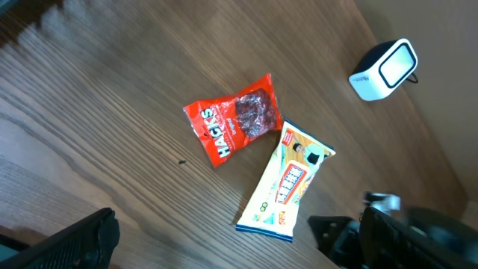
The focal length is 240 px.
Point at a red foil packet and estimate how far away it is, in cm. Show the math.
Pixel: (229, 119)
Edge pixels: (198, 137), (276, 99)
Span in pixels = √((276 − 198)² + (137 − 99)²) = 87 px
Real span ≈ 15.7 cm
Distance from the camera = focal length × real span ÷ span in pixels = 240 × 15.7 ÷ 87 = 43.3 cm
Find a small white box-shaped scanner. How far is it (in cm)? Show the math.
Pixel: (387, 64)
Edge pixels: (368, 52), (399, 84)
Span in pixels = √((399 − 368)² + (84 − 52)²) = 45 px
Real span ≈ 10.2 cm
Distance from the camera = focal length × real span ÷ span in pixels = 240 × 10.2 ÷ 45 = 54.4 cm
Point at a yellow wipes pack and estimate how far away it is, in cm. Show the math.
Pixel: (299, 155)
Edge pixels: (264, 234), (310, 135)
Span in pixels = √((310 − 264)² + (234 − 135)²) = 109 px
Real span ≈ 22.0 cm
Distance from the camera = focal length × real span ÷ span in pixels = 240 × 22.0 ÷ 109 = 48.4 cm
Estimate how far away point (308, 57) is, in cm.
51.0
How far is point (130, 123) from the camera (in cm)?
37.1
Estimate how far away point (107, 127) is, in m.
0.36
